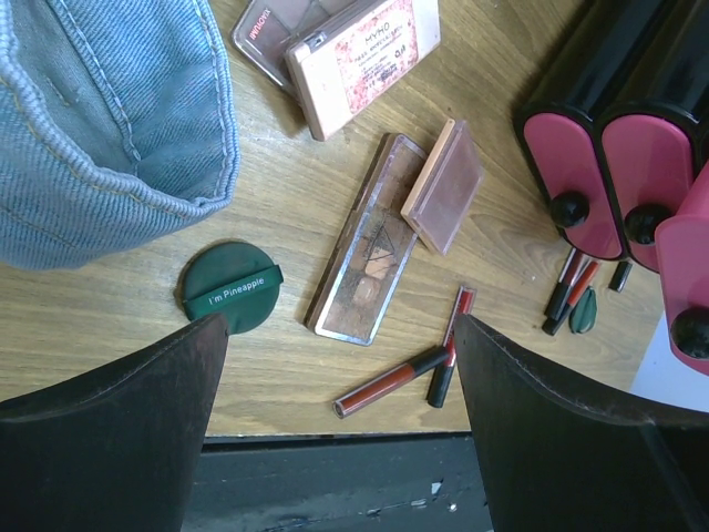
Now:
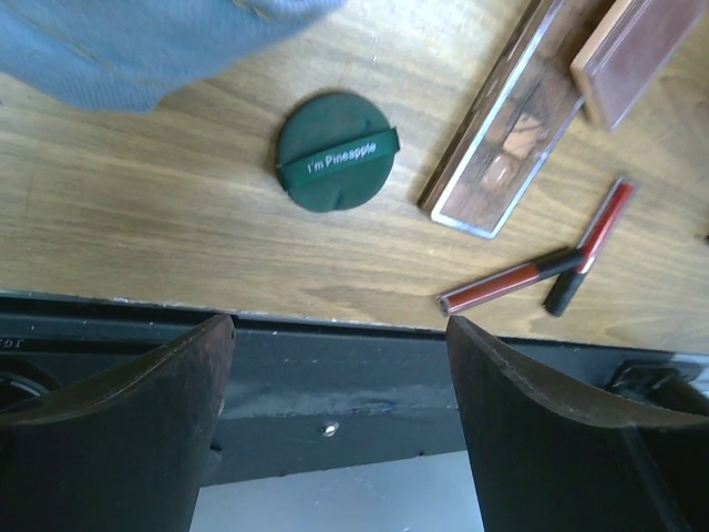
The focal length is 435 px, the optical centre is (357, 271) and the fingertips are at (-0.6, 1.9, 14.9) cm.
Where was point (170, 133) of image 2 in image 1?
[90, 282]
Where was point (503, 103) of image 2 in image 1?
[358, 241]
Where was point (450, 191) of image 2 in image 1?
[328, 309]
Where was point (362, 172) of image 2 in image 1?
[254, 300]
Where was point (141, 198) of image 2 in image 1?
[59, 338]
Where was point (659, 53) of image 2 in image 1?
[460, 202]
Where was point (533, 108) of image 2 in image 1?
[381, 242]
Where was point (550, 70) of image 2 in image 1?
[388, 216]
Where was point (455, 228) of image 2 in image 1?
[338, 339]
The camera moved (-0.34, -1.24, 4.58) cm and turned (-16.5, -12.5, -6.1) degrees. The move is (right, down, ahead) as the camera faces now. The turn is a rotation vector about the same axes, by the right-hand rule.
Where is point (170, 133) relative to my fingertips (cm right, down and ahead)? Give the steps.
Match in image 1: (90, 282)
Lens distortion: small
With the camera's turn undone = (90, 282) rotated by (16.5, 12.5, 6.1) degrees = (206, 137)
Parallax in x = 206 - 170 = 36 px
Pixels from centre = 206 - 357 = -151 px
Depth = (focal length · move right - pixels from centre · move ahead) / parallax = (435 · (-0.34) - (-151) · 4.58) / 36 = (-147.9 - (-691.58)) / 36 = 543.68 / 36 = 15.1 cm
Right of the camera = (x - centre x) · depth / focal length = (170 - 357) · 15.1 / 435 = -6.5 cm
Down from the camera = (y - centre y) · depth / focal length = (133 - 271) · 15.1 / 435 = -4.8 cm
Offset = (right, down, depth) - fingertips = (-6.5, -4.8, 15.1) - (-0.6, 1.9, 14.9) = (-5.9, -6.7, 0.2) cm
Would closing now pinch that exact spot? no
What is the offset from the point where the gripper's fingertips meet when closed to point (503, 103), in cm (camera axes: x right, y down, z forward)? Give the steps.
Match in image 1: (358, 241)
Lens distortion: small
With the camera's turn undone = (358, 241) rotated by (16.5, 12.5, 6.1) degrees = (469, 112)
Parallax in x = 469 - 503 = -34 px
Pixels from centre = 469 - 357 = 112 px
Depth = (focal length · move right - pixels from centre · move ahead) / parallax = (435 · (-0.34) - 112 · 4.58) / (-34) = (-147.9 - 512.96) / (-34) = -660.86 / (-34) = 19.4 cm
Right of the camera = (x - centre x) · depth / focal length = (503 - 357) · 19.4 / 435 = 6.5 cm
Down from the camera = (y - centre y) · depth / focal length = (103 - 271) · 19.4 / 435 = -7.5 cm
Offset = (right, down, depth) - fingertips = (6.5, -7.5, 19.4) - (-0.6, 1.9, 14.9) = (7.1, -9.4, 4.5) cm
Would closing now pinch that exact spot? no
